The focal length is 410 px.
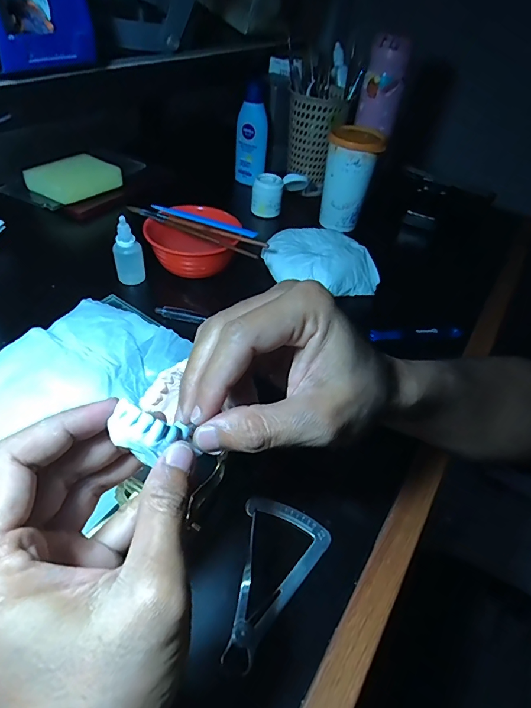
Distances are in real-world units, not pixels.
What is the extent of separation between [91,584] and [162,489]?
0.041 m

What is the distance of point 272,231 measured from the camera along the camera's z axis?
25.64 inches

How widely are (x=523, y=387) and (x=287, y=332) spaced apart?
0.220 m

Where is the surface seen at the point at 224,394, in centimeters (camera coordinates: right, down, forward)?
(-2.0, 1.9, 19.5)

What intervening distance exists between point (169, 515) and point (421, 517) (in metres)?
0.204

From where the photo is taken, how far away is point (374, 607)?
25.5 cm

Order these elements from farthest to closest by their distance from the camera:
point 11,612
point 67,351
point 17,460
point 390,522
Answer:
point 67,351, point 390,522, point 17,460, point 11,612

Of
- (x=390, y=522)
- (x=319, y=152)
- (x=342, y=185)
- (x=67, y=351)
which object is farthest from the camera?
(x=319, y=152)

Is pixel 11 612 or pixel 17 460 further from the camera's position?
pixel 17 460

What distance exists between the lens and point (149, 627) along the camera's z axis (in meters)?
0.139

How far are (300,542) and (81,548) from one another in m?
0.151

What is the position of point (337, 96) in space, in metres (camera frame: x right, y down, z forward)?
(0.112, -0.402, 0.642)

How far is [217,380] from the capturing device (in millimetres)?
194

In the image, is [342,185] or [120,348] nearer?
[120,348]

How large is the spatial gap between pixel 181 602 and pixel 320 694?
0.456 ft

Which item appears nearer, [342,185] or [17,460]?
[17,460]

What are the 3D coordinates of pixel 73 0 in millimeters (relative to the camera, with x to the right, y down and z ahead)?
(-179, -330, 384)

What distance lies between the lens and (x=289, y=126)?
2.085ft

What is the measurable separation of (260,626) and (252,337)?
0.177m

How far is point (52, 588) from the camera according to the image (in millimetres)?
142

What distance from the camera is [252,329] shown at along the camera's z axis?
191mm

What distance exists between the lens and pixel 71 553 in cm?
17.9

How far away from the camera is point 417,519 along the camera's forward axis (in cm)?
29.3
